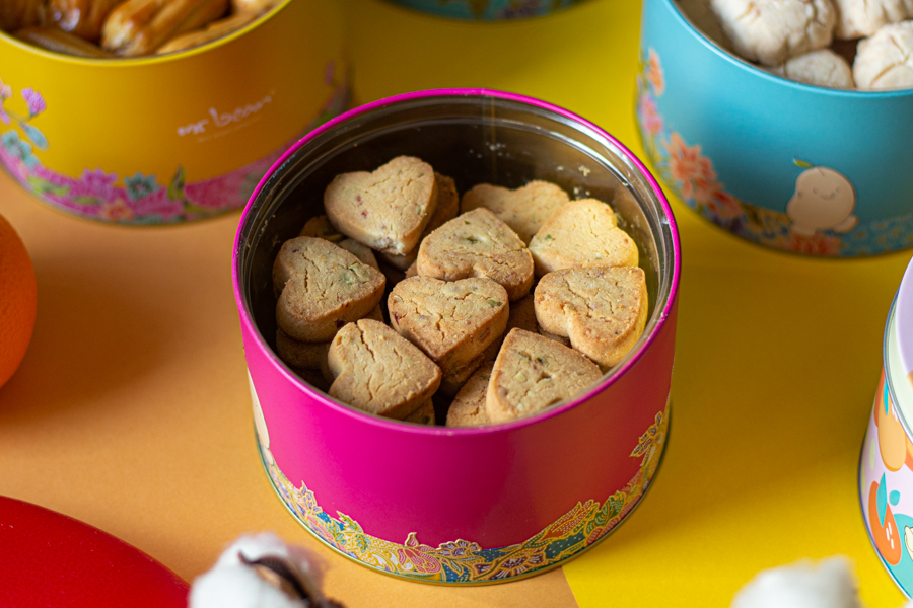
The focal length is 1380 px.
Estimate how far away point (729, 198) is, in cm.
48.3
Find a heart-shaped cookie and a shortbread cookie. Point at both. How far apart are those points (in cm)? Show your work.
Heart-shaped cookie: pixel (449, 317), depth: about 40.2 cm
Shortbread cookie: pixel (478, 252), depth: about 42.1 cm
Gap across the image: about 2.1 cm
Depth gap = 42.1 - 40.2 = 1.9 cm
Distance = sqrt(gap across the image^2 + depth gap^2) = sqrt(2.1^2 + 1.9^2) = 2.8 cm
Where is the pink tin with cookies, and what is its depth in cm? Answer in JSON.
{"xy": [505, 369], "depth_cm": 38.8}
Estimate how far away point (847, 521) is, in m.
0.427
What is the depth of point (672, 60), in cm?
46.2
